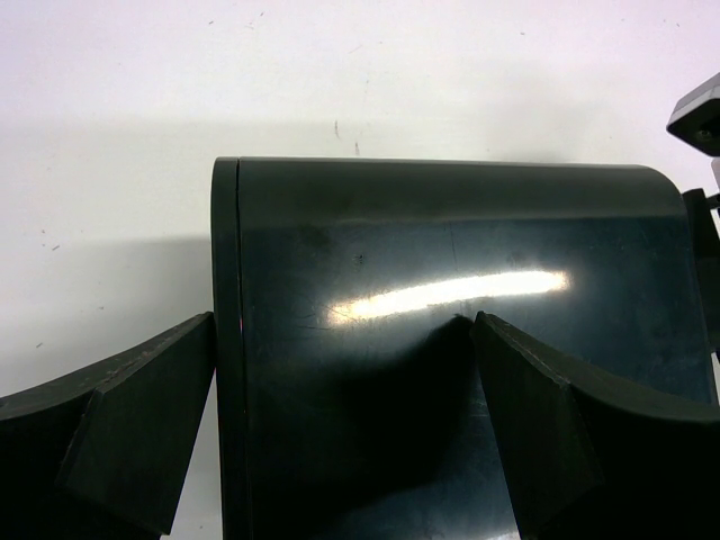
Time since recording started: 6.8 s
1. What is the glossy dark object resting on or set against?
It is on a pale, whitish surface with small dark marks.
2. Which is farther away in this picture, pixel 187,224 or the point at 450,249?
pixel 187,224
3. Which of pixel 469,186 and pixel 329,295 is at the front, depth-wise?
pixel 329,295
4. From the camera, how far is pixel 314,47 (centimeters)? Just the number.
34.3
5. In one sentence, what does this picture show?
A robot gripper's dark fingers are positioned around a glossy black object with rounded edges, set against a pale, marked surface.
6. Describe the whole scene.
A shiny black object with a rounded corner and a bright streak of reflected light fills much of the view. Two dark gripper fingers reach in from the lower left and lower right, and part of another dark item shows at the right edge. The background is a plain, pale surface with scattered scuffs and specks.
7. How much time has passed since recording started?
6.8 seconds have passed since recording started.
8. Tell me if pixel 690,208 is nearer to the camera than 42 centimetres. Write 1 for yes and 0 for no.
1
